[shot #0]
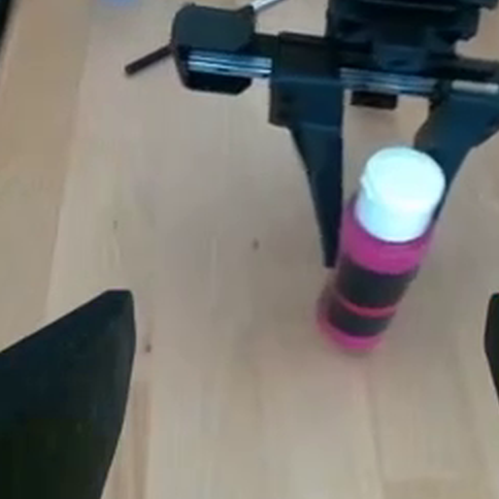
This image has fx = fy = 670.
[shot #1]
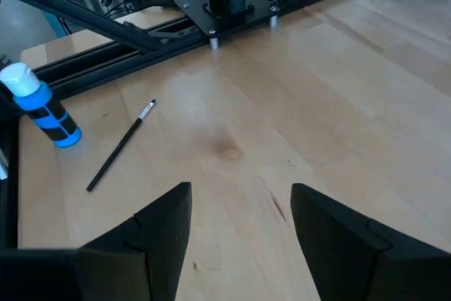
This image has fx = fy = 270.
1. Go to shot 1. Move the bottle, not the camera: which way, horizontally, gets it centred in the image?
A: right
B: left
A
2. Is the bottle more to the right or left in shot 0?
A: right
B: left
A
